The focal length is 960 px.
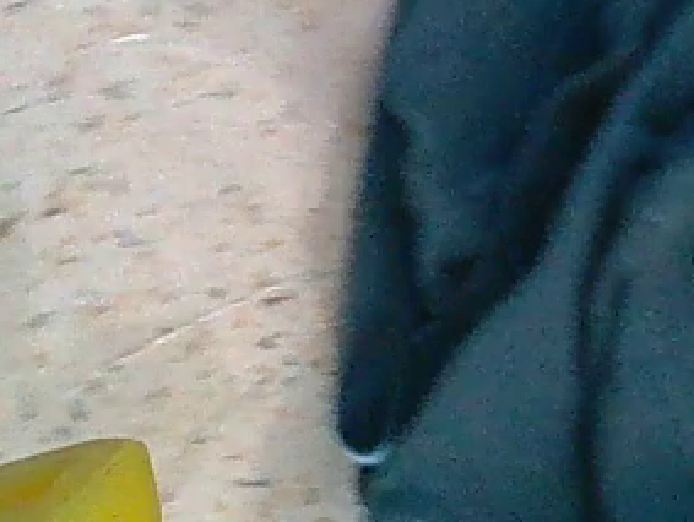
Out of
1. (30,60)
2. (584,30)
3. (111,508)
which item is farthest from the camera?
(584,30)

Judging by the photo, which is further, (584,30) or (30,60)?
(584,30)

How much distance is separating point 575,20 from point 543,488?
0.336 ft

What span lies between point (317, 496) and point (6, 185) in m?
0.084

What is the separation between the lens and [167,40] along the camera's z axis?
0.184 m

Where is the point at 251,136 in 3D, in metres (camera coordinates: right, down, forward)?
(-0.019, -0.025, 0.191)

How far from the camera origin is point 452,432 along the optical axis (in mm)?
171

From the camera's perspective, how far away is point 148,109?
18.3 centimetres

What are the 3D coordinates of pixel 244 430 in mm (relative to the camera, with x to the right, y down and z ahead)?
(-19, 32, 191)

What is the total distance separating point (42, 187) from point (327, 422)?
0.233 ft

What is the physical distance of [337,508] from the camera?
198 mm

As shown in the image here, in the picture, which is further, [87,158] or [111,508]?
[87,158]

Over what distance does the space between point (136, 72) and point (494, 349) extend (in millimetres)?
84

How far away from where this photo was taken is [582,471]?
17.5cm

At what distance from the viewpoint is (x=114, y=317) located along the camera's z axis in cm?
18.2

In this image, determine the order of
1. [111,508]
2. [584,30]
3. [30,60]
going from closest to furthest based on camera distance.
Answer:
[111,508] → [30,60] → [584,30]

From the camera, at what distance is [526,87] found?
20.4 cm

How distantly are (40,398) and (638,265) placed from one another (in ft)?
0.355

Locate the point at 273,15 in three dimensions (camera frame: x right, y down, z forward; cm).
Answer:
(-1.5, -5.0, 19.2)

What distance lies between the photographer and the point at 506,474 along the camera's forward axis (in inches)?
6.84

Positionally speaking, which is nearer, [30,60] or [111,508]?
[111,508]

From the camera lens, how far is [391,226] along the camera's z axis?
0.652 feet

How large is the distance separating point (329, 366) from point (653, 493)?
0.219 ft
